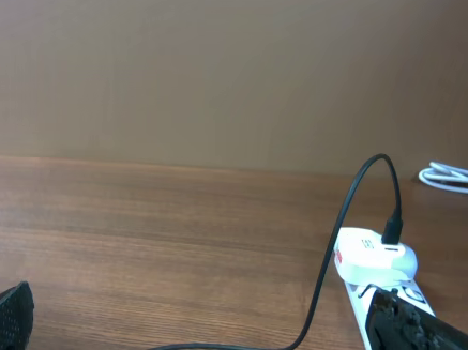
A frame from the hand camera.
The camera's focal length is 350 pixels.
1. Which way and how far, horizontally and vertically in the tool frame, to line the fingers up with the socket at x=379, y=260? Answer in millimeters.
right by 165 mm, down by 133 mm
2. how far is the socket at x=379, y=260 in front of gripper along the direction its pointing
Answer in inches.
7.5 in
